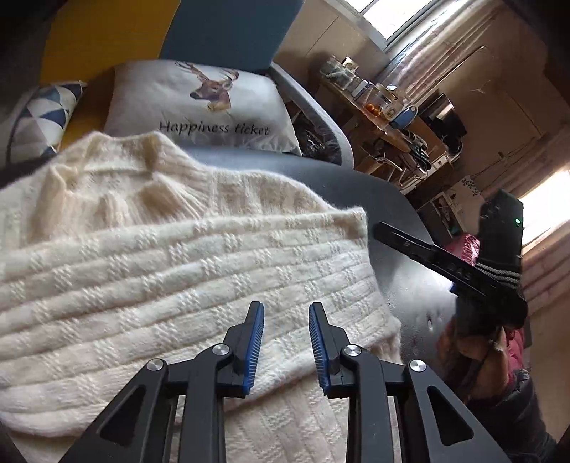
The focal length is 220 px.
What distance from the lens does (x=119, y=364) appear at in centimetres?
7.4

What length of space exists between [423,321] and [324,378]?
0.996 feet

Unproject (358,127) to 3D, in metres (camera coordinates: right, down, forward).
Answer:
(0.320, -0.527, 0.802)

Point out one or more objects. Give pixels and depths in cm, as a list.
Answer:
- cream knit sweater (200, 271): 12.5 cm

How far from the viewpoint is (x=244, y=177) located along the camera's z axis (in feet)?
0.587

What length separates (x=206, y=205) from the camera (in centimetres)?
15.7

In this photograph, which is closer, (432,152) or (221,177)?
(221,177)

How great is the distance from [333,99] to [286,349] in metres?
1.310

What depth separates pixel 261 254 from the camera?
0.158 meters

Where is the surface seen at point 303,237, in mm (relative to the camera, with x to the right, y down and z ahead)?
(16, -10, 188)

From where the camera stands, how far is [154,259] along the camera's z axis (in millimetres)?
111

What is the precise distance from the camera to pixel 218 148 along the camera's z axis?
21.9cm

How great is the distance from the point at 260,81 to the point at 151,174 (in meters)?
0.567

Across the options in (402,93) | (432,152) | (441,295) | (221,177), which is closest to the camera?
(221,177)

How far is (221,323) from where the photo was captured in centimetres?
11.9

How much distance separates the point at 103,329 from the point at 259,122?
544mm

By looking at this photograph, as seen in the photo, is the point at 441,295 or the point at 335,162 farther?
the point at 335,162

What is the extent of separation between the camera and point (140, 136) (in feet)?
0.477
